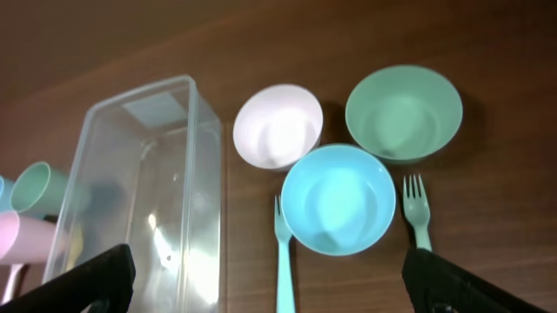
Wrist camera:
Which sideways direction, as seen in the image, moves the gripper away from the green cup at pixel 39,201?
right
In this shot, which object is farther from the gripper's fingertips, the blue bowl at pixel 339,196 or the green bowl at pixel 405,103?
green bowl
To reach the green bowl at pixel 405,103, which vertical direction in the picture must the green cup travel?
up
